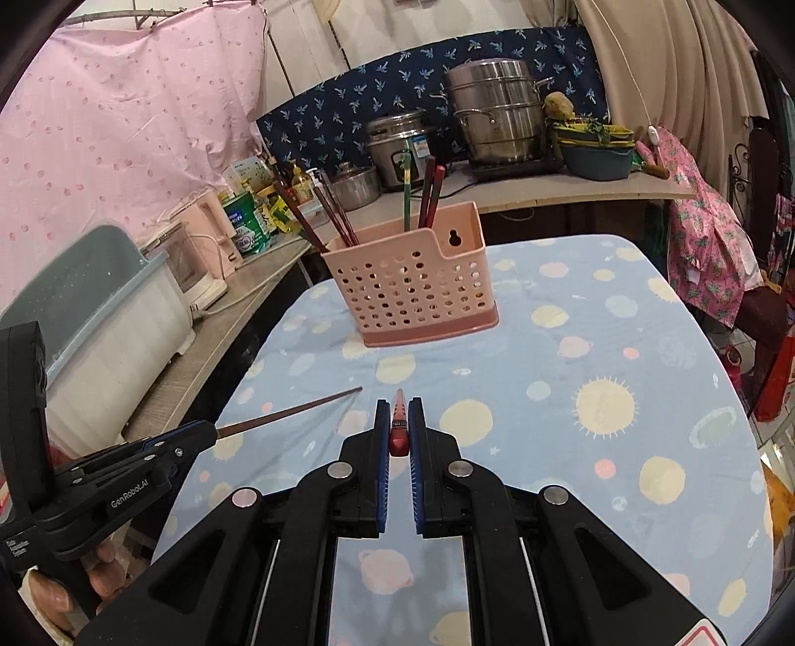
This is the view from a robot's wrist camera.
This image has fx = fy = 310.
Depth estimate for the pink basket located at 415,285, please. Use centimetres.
35.1
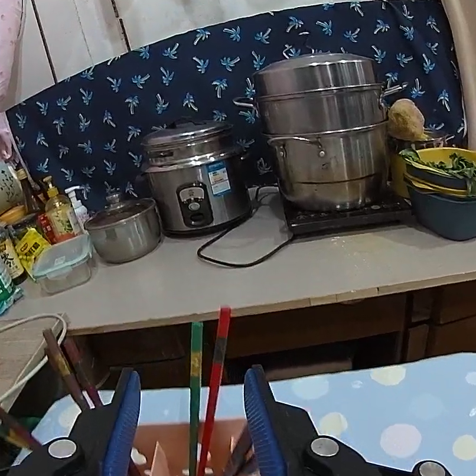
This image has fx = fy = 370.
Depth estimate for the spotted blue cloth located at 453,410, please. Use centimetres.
33.2
